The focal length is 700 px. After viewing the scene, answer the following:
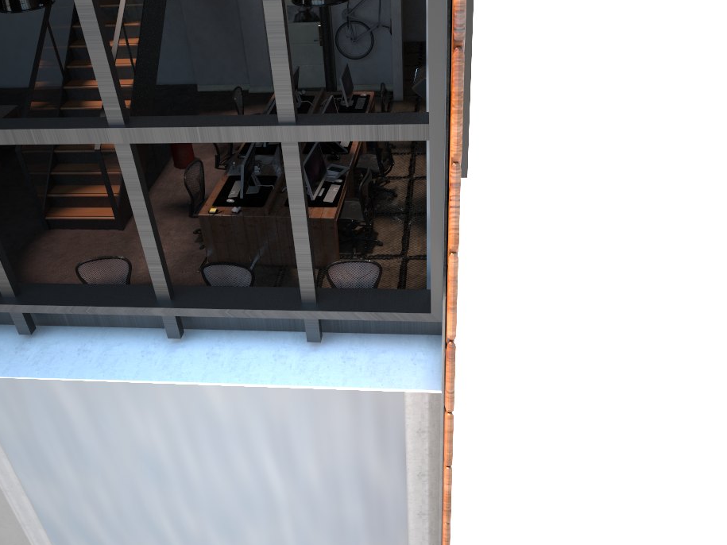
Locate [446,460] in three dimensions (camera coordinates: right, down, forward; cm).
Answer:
(31, 71, 266)

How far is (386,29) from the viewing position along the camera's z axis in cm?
1322

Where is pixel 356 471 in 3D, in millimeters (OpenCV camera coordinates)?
(-41, 1131, 4024)

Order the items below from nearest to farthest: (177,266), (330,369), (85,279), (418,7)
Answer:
1. (330,369)
2. (85,279)
3. (177,266)
4. (418,7)

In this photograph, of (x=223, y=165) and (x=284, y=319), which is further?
(x=223, y=165)

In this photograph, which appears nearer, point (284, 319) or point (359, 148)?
point (284, 319)

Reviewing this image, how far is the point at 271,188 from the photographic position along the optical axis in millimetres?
9269

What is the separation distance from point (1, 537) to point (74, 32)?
8390 millimetres

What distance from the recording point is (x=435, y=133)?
2347 millimetres

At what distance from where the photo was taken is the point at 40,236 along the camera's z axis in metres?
10.0

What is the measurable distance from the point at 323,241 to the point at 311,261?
6.05 m

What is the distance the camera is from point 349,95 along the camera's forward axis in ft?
37.3

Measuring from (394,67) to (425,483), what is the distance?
33.9 feet

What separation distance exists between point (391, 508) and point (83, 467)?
187 cm

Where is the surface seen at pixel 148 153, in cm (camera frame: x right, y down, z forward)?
(-371, -205, 1209)

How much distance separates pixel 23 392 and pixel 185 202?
6.98 metres

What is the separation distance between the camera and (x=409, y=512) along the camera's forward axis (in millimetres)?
4193

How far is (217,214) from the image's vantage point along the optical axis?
8.80m

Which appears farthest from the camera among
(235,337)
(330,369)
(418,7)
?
(418,7)

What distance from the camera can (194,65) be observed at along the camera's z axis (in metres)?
14.1

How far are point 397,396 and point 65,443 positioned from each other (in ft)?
6.66

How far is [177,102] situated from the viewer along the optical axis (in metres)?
14.0

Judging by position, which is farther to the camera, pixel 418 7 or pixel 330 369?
pixel 418 7
